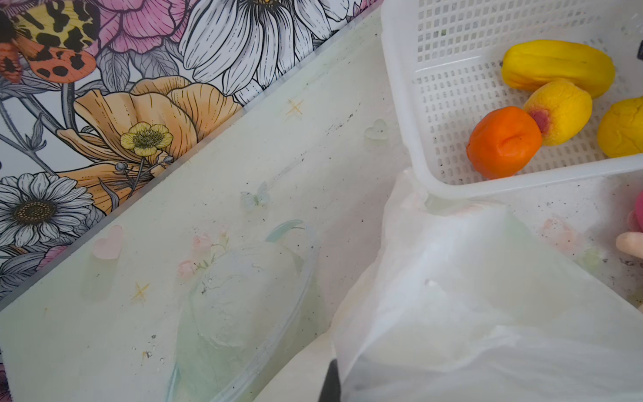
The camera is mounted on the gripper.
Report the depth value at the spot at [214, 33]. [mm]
411mm
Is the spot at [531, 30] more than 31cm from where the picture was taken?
Yes
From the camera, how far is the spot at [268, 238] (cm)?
40.7cm
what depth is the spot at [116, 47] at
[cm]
36.2cm
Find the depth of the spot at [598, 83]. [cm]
32.3cm
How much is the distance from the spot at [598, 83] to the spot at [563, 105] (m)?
0.071m
